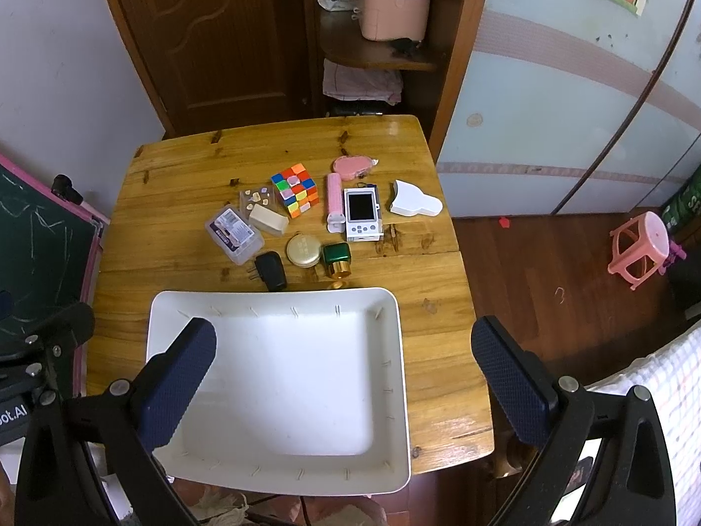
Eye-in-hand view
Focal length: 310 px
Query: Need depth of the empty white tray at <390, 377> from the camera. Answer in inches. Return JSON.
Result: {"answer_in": 14.1}
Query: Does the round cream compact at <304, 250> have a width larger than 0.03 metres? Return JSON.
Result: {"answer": true}
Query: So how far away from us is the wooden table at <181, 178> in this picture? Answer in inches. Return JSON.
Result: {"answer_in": 21.7}
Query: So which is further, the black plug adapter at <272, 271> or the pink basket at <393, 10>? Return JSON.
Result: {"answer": "pink basket"}
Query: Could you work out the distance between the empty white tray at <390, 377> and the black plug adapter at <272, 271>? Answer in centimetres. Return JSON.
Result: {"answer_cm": 22.0}
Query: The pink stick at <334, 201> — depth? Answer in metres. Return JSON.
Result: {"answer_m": 0.488}
